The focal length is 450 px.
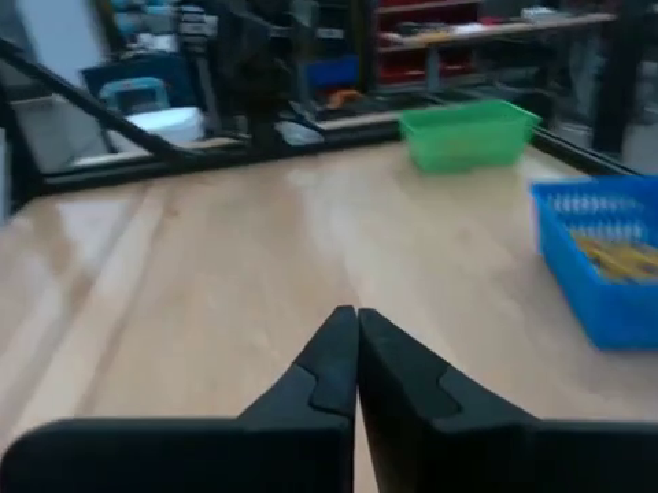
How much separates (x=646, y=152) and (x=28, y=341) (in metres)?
3.369

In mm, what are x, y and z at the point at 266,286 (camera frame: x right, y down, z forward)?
(-54, 35, 379)

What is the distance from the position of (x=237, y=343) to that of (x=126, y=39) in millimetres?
3695

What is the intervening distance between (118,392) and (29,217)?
425 millimetres

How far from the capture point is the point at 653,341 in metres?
0.270

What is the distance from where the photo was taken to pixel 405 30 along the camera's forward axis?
132.26 inches

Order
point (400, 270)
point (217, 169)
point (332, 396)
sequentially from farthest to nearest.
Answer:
point (217, 169), point (400, 270), point (332, 396)

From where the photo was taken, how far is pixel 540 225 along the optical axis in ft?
1.164

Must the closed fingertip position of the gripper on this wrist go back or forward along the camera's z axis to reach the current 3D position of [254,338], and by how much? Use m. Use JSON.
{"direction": "forward", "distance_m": 0.214}

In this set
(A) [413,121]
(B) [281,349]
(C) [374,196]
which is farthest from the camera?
(A) [413,121]

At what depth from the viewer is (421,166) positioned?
0.565 meters

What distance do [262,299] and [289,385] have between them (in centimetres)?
30.5

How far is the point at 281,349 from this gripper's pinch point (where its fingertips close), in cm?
21.1

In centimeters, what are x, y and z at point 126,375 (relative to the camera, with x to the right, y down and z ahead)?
(-14.0, 8.9, 30.1)

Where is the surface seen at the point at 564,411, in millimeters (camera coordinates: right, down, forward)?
(128, 90, 244)

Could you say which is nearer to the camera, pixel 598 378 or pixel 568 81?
pixel 598 378

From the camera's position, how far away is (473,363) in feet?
0.923

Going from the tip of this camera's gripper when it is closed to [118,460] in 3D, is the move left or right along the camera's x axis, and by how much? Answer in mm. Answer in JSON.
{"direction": "left", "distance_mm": 24}

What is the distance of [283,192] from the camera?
22.27 inches

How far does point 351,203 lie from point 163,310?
0.796ft

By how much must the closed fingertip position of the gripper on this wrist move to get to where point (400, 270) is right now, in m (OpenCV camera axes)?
(0.054, 0.001, 0.272)

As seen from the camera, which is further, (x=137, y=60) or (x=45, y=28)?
(x=45, y=28)

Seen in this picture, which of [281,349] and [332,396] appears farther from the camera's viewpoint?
[281,349]

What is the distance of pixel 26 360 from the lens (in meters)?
0.325

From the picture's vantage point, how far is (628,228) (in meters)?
0.369

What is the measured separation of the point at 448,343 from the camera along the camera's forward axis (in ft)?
0.982

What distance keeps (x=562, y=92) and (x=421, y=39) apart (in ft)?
4.616
